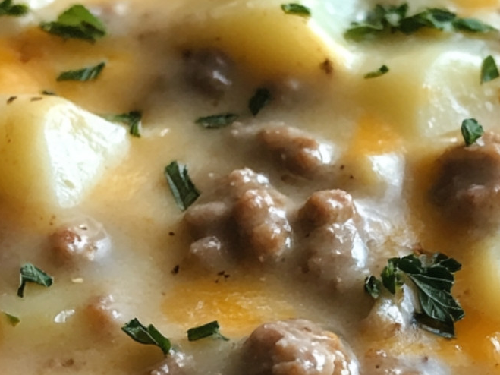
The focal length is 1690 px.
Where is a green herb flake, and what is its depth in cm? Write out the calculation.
Location: (424, 288)
Opposite edges: (388, 260), (461, 319)
Size in the image = √((461 − 388)² + (319 − 260)²) = 94 px
True size ≈ 1.2 cm
Depth = focal length × true size ÷ size in the image = 1690 × 1.2 ÷ 94 = 21.6 cm
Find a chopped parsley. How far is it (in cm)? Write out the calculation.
Location: (411, 23)
Opposite edges: (349, 26), (493, 26)
Size in the image = 493 − 349 = 144 px
True size ≈ 2.2 cm
Depth = focal length × true size ÷ size in the image = 1690 × 2.2 ÷ 144 = 25.8 cm
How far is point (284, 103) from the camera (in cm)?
24.1
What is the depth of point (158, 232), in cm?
22.4
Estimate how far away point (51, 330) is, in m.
0.21
